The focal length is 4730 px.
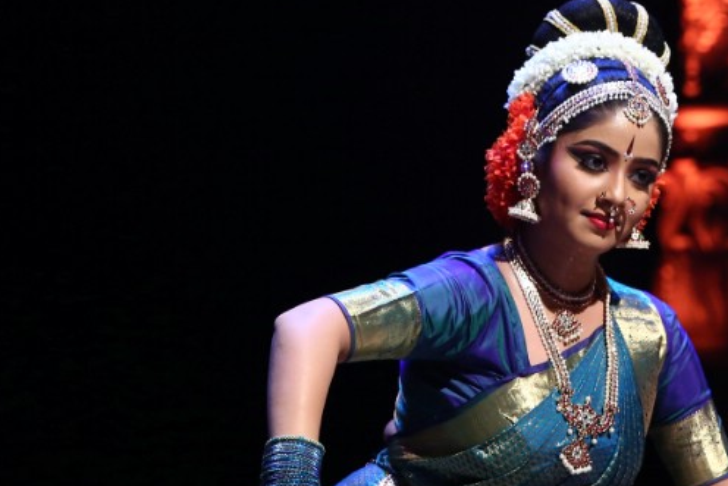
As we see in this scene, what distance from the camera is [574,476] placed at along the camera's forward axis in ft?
21.6

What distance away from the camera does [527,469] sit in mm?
6566

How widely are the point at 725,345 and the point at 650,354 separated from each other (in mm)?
2387

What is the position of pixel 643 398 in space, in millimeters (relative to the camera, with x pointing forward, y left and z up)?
(6937, -410, -228)

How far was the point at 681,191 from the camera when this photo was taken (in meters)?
9.65

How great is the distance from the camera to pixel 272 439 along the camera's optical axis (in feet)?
20.5

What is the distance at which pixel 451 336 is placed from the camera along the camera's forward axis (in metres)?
6.59

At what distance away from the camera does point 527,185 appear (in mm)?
6804

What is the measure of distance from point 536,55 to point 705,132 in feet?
9.03

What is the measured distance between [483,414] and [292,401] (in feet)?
1.35

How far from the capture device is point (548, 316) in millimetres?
6746

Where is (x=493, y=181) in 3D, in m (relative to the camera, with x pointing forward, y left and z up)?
(6.95, -0.19, 0.09)

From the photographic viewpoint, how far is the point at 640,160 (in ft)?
22.2

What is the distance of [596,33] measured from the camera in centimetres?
689

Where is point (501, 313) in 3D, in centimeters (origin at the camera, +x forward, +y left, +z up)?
(669, -19, -10)
